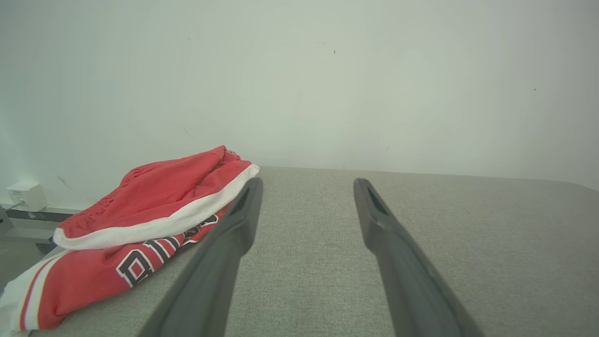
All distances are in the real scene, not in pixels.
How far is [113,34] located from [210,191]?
56.9 cm

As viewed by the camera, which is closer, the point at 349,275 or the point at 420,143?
the point at 349,275

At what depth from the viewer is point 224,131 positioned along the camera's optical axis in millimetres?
633

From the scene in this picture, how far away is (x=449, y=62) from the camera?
55.9cm

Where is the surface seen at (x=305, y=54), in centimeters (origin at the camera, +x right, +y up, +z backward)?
(1.1, 30.5, -55.5)

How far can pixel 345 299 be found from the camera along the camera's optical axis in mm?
218

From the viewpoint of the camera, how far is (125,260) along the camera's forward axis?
203mm

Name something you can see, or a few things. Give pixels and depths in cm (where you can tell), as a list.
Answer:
- garment [154,210]: 25.2 cm
- small white box [25,195]

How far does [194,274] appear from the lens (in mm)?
63

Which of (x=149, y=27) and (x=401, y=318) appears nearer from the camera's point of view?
(x=401, y=318)

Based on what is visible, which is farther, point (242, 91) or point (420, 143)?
point (420, 143)

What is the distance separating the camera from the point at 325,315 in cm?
20.6

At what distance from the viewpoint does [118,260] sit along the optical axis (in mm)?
201

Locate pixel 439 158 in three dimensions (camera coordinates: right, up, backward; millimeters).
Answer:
(414, 56, -666)

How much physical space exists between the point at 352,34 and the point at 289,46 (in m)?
0.155

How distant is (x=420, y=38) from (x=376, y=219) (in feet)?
2.098

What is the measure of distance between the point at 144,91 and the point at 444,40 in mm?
784

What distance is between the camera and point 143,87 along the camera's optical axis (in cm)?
58.4
